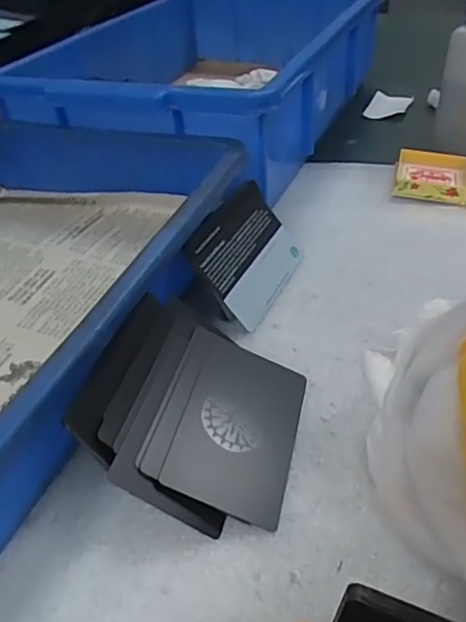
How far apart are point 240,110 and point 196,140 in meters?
0.04

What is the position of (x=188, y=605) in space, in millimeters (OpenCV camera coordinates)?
(-17, 112, 209)

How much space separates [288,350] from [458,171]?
0.783ft

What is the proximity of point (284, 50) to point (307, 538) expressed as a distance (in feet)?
1.98

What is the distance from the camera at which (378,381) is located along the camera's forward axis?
23.8 centimetres

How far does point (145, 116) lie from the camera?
37.0 cm

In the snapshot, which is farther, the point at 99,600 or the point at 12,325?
the point at 12,325

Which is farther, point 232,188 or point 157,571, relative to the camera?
point 232,188

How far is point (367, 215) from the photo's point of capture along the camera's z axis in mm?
405

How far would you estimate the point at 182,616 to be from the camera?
0.21 metres

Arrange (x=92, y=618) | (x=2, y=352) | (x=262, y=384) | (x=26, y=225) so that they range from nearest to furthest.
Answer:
(x=92, y=618), (x=262, y=384), (x=2, y=352), (x=26, y=225)

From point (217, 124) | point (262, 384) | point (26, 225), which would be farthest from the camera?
point (26, 225)

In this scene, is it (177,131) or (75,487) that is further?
(177,131)

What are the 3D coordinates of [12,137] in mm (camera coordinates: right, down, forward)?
(-172, -135, 420)

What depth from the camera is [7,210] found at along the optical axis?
0.43 metres

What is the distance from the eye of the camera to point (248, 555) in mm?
222

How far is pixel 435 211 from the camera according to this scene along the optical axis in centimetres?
40.4

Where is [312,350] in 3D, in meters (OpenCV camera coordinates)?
(0.044, 0.022, 0.304)

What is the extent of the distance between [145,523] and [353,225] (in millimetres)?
255

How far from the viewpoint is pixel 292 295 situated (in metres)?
0.34

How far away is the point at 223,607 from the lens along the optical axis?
0.21m

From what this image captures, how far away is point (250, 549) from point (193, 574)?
0.03 m

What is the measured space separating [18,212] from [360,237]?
263 mm
